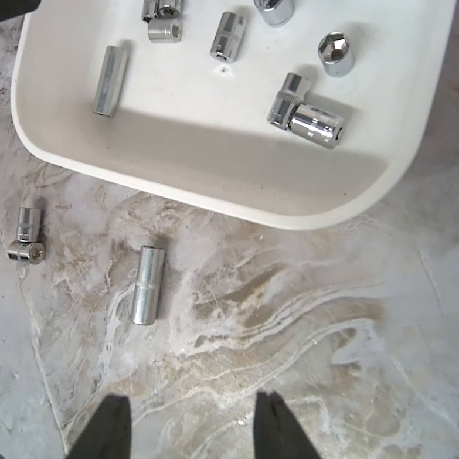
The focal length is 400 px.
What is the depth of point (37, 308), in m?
0.33
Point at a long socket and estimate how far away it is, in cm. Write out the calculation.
Position in the image: (147, 284)
Endpoints: (141, 324), (154, 246)
Apparent size = √((154 - 141)² + (324 - 246)²) = 79 px
Real size ≈ 5.0 cm
Depth = focal length × real size / apparent size = 400 × 5.0 / 79 = 25.3 cm
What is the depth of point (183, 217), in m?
0.27
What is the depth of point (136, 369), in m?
0.28
